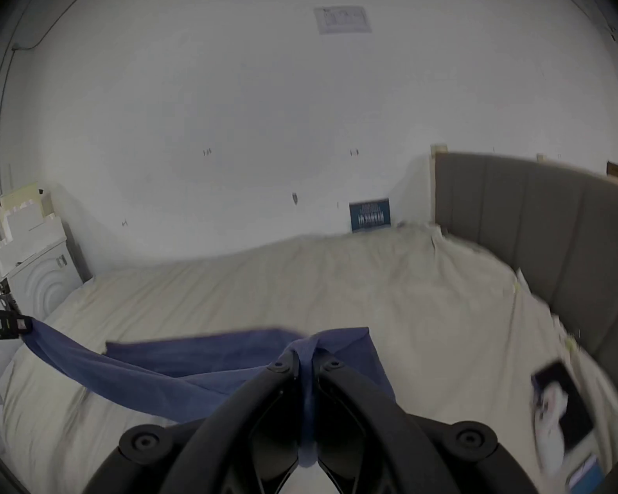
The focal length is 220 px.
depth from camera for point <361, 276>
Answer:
around 56.4 centimetres
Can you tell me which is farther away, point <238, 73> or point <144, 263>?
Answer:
point <144, 263>
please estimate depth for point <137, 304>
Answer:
around 61.5 centimetres
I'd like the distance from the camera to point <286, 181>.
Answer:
around 89.2 centimetres
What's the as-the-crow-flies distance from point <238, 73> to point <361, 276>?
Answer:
around 92.0 centimetres
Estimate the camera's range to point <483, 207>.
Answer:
around 48.6 centimetres
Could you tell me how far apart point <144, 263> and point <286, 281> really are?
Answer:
around 98.6 centimetres
